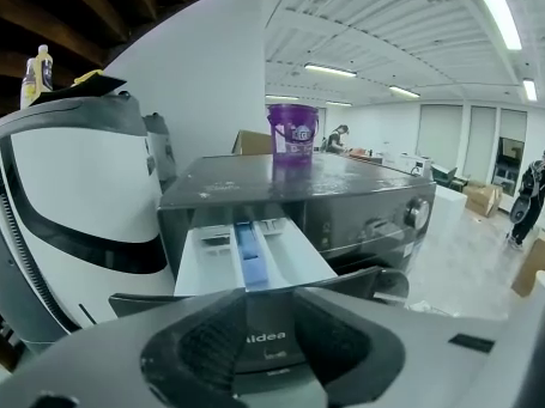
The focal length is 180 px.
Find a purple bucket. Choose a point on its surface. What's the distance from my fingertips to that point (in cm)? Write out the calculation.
Where the fingertips would meet: pixel (281, 281), depth ≈ 11.0 cm
Purple bucket: pixel (292, 122), depth ≈ 53.1 cm
Forward = object depth - fingertip depth = 53.1 - 11.0 = 42.1 cm
Right of the fingertips ≈ 6.5 cm
Down from the fingertips ≈ -29.0 cm
Total distance = sqrt(forward^2 + right^2 + down^2) = sqrt(42.1^2 + 6.5^2 + (-29.0)^2) = 51.5 cm
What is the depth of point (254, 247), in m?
0.200
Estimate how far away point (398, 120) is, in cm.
469.6
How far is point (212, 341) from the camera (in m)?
0.079
